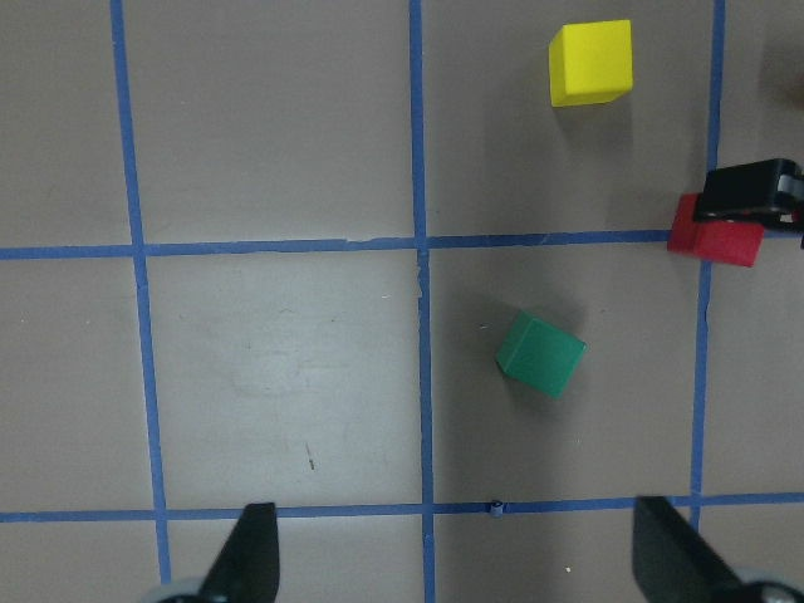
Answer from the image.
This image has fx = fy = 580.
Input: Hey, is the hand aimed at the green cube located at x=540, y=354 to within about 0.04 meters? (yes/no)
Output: no
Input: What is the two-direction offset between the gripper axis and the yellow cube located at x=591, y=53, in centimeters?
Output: right: 12.0 centimeters, up: 20.9 centimeters
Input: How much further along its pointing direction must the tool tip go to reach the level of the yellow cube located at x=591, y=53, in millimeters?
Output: 290 millimeters
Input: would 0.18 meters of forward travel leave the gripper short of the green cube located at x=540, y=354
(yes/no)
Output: yes
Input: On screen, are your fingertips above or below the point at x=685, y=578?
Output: above
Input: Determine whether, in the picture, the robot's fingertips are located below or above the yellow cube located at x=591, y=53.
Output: below
